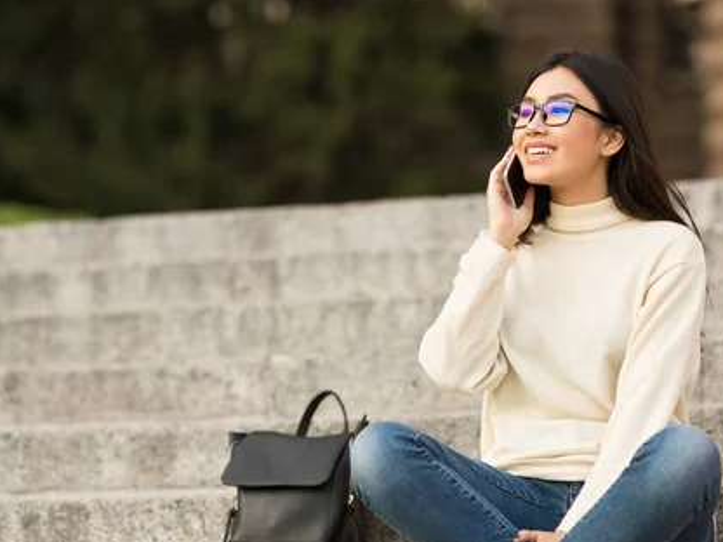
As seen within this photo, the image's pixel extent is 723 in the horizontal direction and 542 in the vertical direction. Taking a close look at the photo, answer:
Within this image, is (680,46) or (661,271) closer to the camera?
(661,271)

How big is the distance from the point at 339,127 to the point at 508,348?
20984mm

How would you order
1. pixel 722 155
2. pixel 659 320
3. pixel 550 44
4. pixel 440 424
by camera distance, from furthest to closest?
pixel 550 44
pixel 722 155
pixel 440 424
pixel 659 320

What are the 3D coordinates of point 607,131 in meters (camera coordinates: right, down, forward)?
(0.62, -0.35, 8.28)

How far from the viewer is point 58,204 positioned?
3047cm

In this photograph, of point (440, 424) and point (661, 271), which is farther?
point (440, 424)

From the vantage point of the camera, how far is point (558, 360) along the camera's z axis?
804cm

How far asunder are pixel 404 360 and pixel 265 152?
66.2 feet

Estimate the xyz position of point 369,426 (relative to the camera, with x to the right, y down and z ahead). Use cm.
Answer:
(2, 37, 789)

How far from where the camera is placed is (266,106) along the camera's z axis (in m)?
29.6

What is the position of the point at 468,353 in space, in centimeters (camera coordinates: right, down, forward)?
(26, 20, 804)

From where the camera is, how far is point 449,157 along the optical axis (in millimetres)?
30847

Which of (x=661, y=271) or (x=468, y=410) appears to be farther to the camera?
(x=468, y=410)

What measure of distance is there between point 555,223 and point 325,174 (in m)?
21.3

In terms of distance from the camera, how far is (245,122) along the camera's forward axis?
99.2 ft

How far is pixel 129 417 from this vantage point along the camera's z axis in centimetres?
1120

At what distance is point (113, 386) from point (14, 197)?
20.4 m

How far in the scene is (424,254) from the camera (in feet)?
42.7

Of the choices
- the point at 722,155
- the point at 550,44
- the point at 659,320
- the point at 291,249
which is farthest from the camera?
the point at 550,44

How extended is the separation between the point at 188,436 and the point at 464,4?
74.5 ft

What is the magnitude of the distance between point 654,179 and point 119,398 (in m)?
3.41

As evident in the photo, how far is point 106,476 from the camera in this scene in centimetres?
1020

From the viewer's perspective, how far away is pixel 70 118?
30.8 meters
